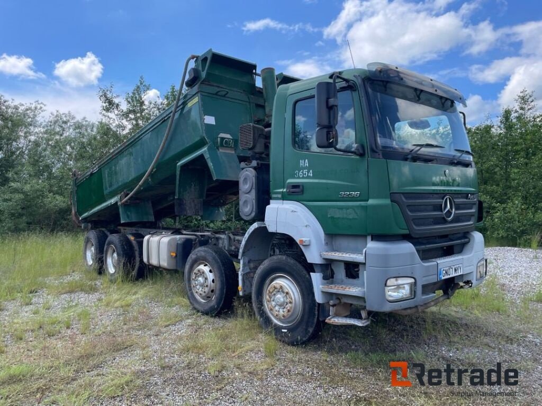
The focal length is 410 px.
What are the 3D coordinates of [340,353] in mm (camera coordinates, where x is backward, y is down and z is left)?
(-4453, 1624, -751)

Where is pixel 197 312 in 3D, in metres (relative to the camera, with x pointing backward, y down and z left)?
(-6.03, 1.60, 1.08)

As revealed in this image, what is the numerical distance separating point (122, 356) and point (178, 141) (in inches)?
127

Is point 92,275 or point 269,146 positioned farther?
point 92,275

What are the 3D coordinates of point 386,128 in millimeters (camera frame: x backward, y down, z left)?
(-4105, -739, -1144)

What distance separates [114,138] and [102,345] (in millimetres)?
14843

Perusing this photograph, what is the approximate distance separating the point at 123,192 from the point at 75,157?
14.0m

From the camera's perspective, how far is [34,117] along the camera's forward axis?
909 inches

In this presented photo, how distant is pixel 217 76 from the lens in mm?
6062

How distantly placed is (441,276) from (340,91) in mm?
2148

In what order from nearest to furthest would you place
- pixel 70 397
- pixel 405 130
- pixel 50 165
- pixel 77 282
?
pixel 70 397 < pixel 405 130 < pixel 77 282 < pixel 50 165

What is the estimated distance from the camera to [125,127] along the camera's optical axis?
1812 centimetres

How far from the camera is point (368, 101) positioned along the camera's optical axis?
4.10 m

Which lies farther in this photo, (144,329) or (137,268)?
(137,268)

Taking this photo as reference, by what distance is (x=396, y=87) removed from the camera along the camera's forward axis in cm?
433

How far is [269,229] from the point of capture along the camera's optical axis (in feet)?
15.9

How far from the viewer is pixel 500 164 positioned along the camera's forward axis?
53.1 feet

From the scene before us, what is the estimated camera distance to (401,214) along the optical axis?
12.8 ft

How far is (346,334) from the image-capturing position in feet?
16.4

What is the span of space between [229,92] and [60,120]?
25184 mm

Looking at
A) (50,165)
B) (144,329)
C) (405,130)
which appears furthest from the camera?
(50,165)

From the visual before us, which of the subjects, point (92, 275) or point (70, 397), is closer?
point (70, 397)

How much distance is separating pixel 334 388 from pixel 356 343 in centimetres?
116
